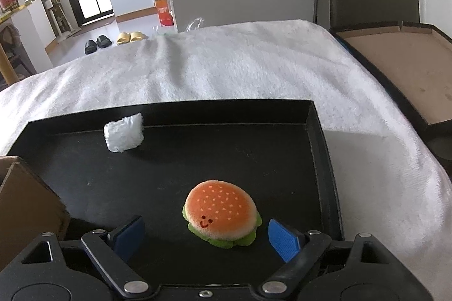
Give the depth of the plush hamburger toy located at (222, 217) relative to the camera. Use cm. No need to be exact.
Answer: ~16 cm
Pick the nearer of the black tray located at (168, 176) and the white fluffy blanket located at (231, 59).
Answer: the black tray
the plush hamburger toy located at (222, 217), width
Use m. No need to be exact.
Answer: ~0.06 m
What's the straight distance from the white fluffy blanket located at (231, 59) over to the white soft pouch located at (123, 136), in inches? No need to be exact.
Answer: ~9 in
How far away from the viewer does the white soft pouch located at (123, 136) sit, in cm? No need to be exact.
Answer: ~24 cm
